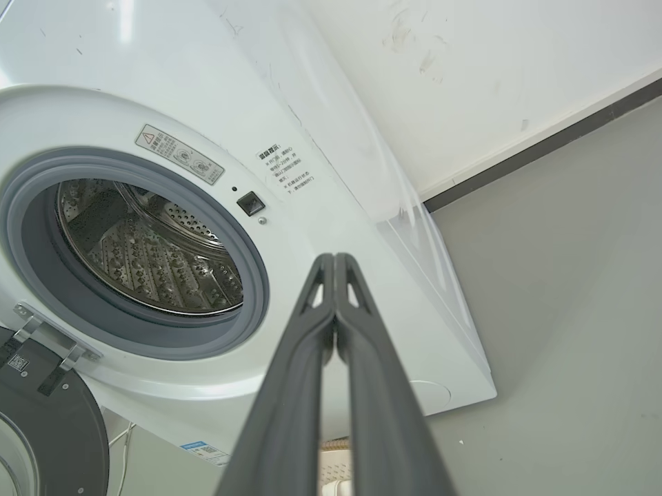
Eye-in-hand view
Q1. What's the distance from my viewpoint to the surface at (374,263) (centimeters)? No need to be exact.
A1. 36 centimeters

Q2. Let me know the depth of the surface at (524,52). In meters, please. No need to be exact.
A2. 0.73 meters

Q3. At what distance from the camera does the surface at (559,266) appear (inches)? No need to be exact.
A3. 25 inches

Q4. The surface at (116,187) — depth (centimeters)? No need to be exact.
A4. 75 centimeters

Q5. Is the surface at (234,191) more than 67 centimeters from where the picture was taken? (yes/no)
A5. No

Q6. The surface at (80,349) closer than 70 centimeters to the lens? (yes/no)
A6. Yes

